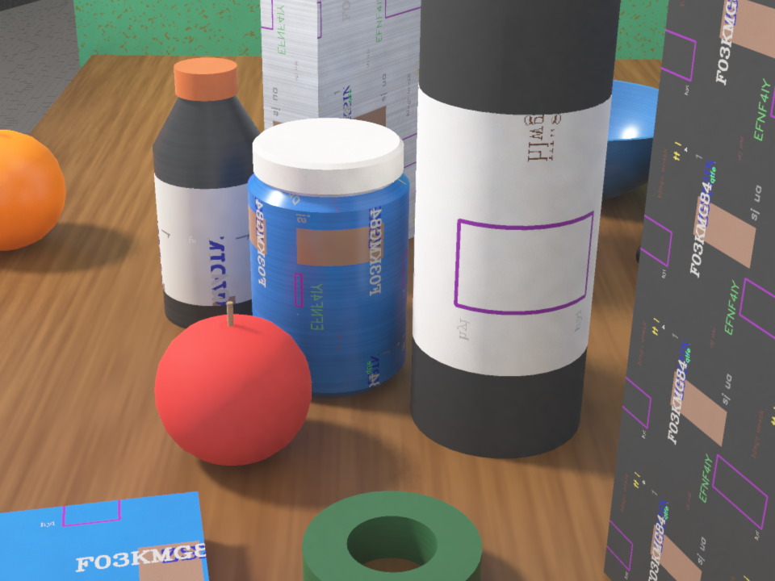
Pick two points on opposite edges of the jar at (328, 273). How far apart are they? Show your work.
Real size ≈ 12.7 cm
Endpoints: (328, 118), (328, 397)
Size in pixels = 397 - 118 = 279 px
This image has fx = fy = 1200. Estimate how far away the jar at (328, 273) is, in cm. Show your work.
Distance from the camera = focal length · real size / size in pixels = 1200 · 12.7 / 279 = 54.6 cm
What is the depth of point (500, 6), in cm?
42.6
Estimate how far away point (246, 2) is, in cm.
107.3
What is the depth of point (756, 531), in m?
0.349
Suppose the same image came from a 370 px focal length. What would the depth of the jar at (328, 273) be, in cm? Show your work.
Distance from the camera = focal length · real size / size in pixels = 370 · 12.7 / 279 = 16.8 cm
